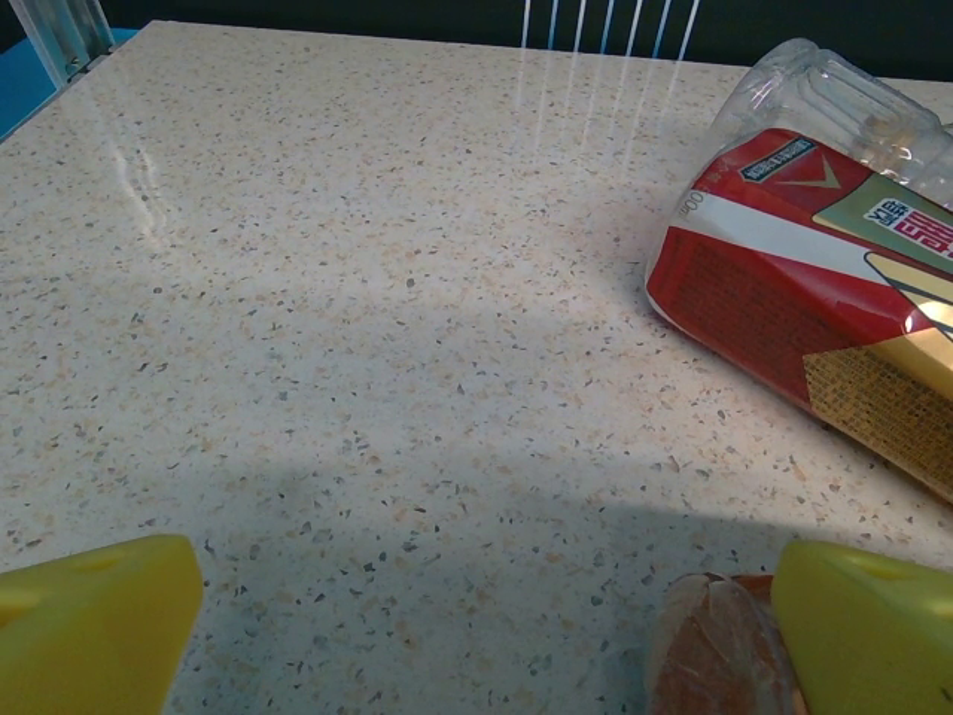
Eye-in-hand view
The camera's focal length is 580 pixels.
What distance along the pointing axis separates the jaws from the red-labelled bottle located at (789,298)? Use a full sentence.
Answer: The approach-axis offset between the TCP and the red-labelled bottle located at (789,298) is 9.2 centimeters.
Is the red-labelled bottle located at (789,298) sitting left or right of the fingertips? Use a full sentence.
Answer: Measured against the claw, the red-labelled bottle located at (789,298) lies right.
